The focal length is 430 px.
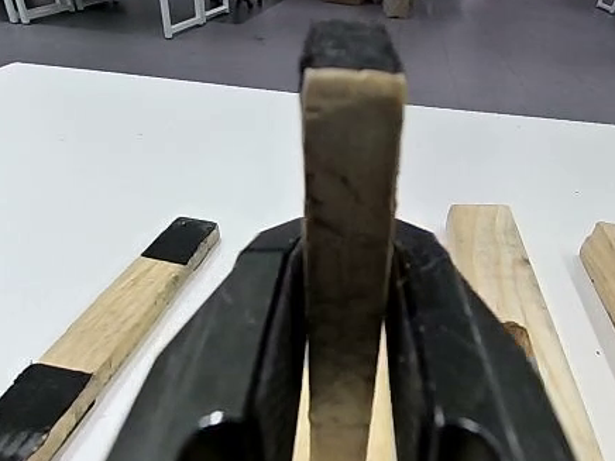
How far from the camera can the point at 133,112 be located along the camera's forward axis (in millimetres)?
401

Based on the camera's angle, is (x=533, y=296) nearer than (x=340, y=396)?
No

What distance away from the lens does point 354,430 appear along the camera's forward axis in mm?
89

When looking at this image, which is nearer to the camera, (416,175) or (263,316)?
(263,316)

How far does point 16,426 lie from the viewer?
0.154 metres

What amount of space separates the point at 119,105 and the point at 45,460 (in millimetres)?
333

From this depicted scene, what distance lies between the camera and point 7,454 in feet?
0.481

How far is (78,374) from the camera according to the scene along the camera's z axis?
168 mm

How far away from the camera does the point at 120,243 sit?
25.1cm

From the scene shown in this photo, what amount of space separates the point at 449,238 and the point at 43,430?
0.602ft

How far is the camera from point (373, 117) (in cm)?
5.5

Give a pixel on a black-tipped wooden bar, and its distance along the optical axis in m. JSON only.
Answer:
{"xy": [353, 161], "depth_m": 0.058}

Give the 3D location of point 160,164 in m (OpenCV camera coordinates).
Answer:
(-0.106, -0.049, 0.326)

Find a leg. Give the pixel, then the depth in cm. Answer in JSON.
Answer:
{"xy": [491, 258], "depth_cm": 20.4}

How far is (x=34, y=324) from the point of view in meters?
0.206

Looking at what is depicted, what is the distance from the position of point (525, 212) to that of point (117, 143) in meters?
0.309

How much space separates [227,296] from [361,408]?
0.038 metres

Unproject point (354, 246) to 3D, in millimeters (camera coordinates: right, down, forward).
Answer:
(7, 2, 64)

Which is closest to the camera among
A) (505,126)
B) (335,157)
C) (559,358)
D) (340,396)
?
(335,157)
